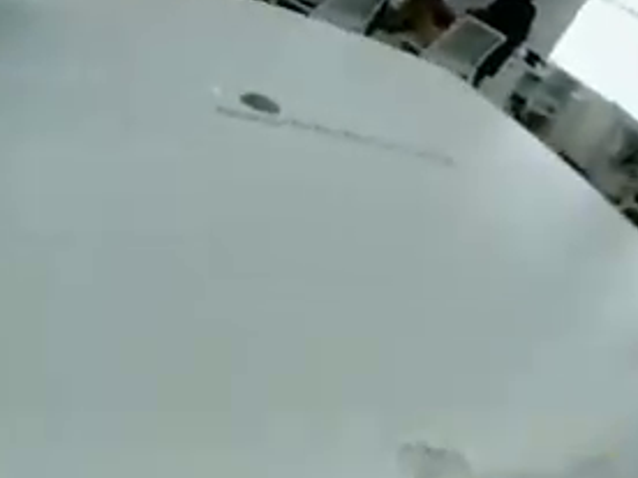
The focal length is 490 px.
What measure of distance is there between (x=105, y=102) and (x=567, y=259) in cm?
45.6

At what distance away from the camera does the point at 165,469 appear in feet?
0.496

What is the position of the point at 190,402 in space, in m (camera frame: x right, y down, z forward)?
(-0.052, 0.061, 0.178)

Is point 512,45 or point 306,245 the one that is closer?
point 306,245

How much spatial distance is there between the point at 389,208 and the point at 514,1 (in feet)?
10.322

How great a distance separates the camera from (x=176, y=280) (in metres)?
0.228

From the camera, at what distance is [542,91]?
382.3 cm

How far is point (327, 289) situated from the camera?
26.8cm

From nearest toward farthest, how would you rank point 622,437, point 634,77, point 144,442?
point 144,442 → point 622,437 → point 634,77

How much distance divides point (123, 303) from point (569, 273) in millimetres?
402

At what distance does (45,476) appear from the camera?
12.9 cm

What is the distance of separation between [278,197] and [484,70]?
3.254m

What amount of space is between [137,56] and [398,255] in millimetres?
316

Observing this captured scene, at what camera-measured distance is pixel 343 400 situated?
8.19 inches

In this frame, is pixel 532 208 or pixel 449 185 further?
pixel 532 208

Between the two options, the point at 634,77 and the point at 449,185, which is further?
the point at 634,77

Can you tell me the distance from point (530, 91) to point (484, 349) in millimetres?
4151

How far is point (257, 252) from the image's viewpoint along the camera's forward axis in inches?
10.65

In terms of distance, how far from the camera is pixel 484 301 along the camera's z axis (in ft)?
1.062

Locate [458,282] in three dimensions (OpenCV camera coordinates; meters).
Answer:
(0.097, 0.031, 0.331)

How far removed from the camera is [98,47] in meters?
0.412

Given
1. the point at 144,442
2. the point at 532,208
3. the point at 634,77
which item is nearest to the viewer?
the point at 144,442

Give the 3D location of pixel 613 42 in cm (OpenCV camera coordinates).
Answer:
(278.6, -204.2, 393.5)
